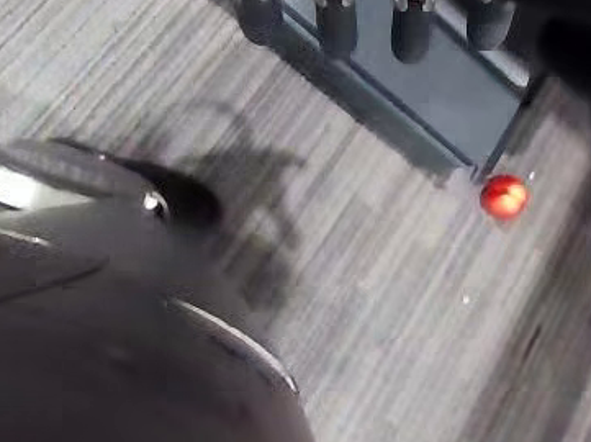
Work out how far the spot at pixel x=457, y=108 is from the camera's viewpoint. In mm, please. roughly 481 millimeters
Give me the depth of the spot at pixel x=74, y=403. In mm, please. roughly 123 millimeters
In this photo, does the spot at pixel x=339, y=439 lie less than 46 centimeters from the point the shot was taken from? no
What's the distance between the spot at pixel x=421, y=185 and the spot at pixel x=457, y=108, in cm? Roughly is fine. roughly 16 centimeters
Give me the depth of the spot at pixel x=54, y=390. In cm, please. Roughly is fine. roughly 12 centimeters
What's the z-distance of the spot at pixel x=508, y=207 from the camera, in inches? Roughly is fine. roughly 24 inches
